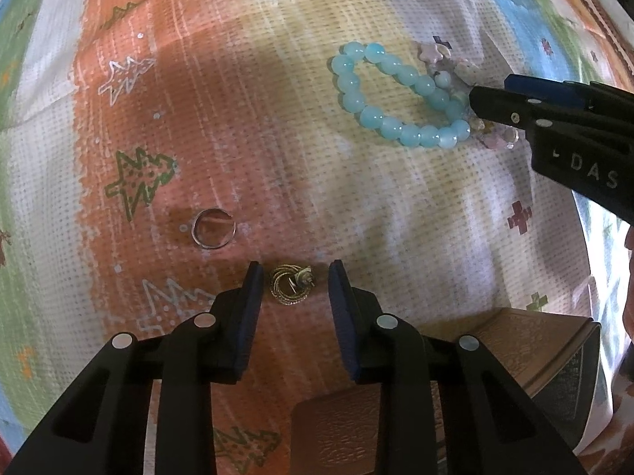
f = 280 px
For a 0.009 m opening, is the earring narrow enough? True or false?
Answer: false
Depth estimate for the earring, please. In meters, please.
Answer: about 0.117 m
